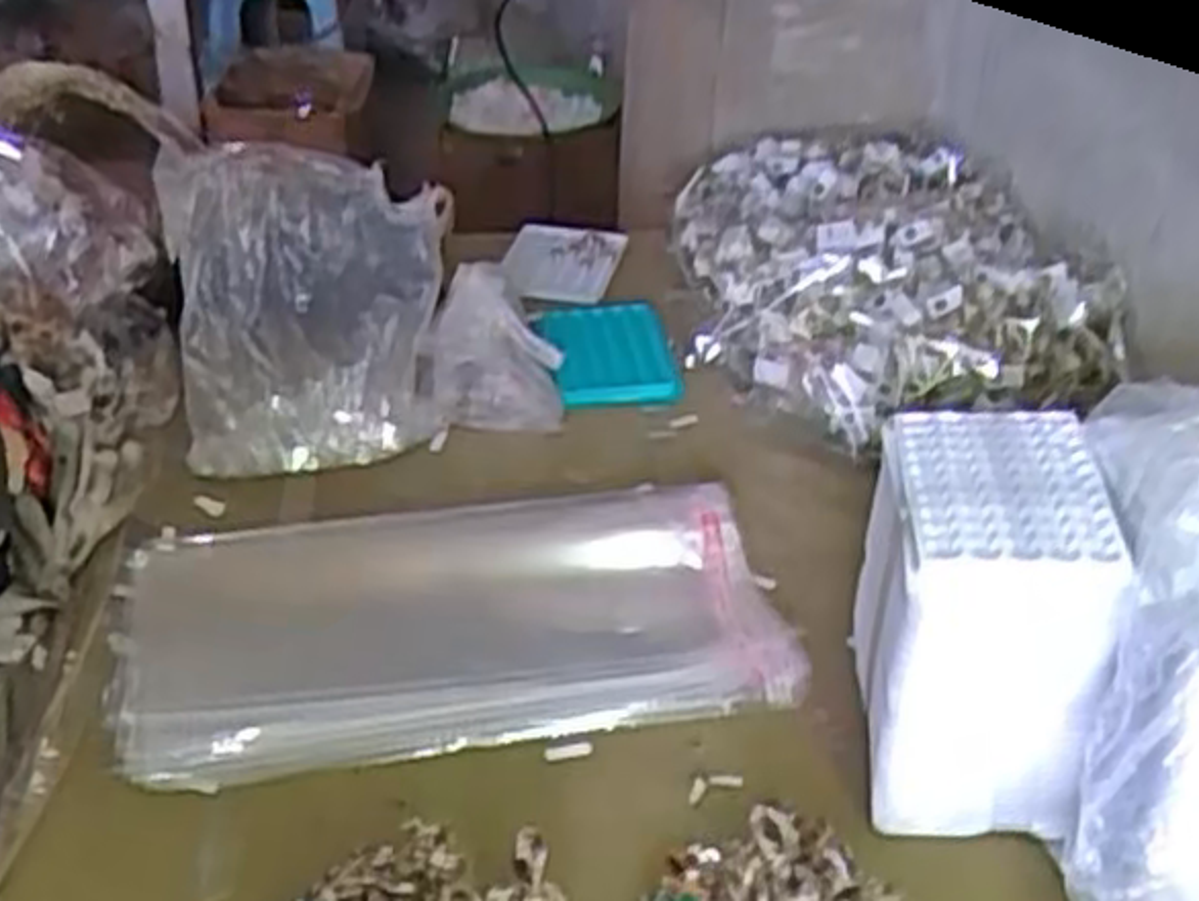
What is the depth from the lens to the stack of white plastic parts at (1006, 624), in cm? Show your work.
Opposite edges: (990, 413), (979, 835)
Actual span across the line of sight ≈ 19.4 cm
Span in pixels = √((990 - 979)² + (835 - 413)²) = 422 px
Focal length ≈ 1430 px
Depth = focal length × actual span / span in pixels = 1430 × 19.4 / 422 = 65.7 cm
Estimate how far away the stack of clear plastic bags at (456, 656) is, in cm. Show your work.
Opposite edges: (104, 699), (795, 630)
Actual span across the line of sight ≈ 36.8 cm
Span in pixels = √((795 - 104)² + (699 - 630)²) = 694 px
Depth = focal length × actual span / span in pixels = 1430 × 36.8 / 694 = 75.8 cm
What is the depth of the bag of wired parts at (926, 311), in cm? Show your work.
Opposite edges: (685, 280), (1125, 280)
Actual span across the line of sight ≈ 31.6 cm
Span in pixels = 1125 - 685 = 440 px
Depth = focal length × actual span / span in pixels = 1430 × 31.6 / 440 = 102.7 cm
